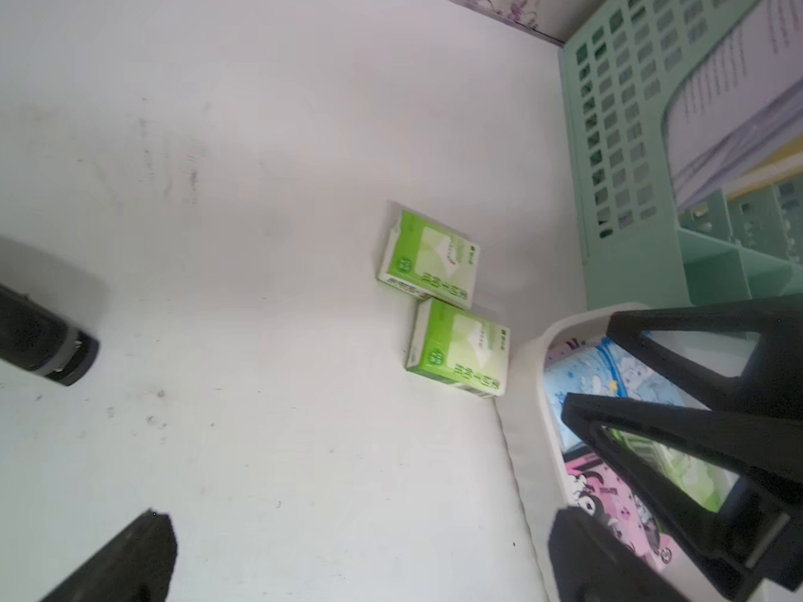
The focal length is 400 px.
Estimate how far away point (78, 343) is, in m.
0.23
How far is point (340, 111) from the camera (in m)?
0.35
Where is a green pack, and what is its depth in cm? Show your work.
Position in the image: (457, 354)
Endpoints: (413, 332), (507, 364)
Apparent span = √((507 − 413)² + (364 − 332)²) = 99 px
Physical span ≈ 7.8 cm
Depth = focal length × physical span ÷ apparent span = 400 × 7.8 ÷ 99 = 31.5 cm
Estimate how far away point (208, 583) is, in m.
0.23
